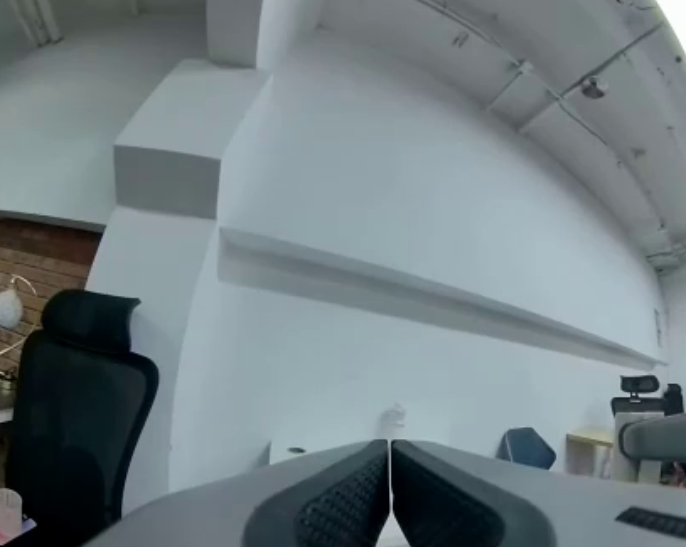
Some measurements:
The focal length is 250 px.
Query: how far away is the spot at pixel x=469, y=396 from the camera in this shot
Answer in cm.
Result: 100.5
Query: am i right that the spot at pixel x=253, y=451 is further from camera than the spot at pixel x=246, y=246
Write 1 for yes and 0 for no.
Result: 0
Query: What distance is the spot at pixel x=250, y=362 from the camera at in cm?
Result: 86.8
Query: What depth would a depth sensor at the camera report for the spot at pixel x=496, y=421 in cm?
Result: 99.0
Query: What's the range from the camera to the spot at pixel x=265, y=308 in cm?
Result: 94.5
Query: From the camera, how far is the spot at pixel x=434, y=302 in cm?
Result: 111.9
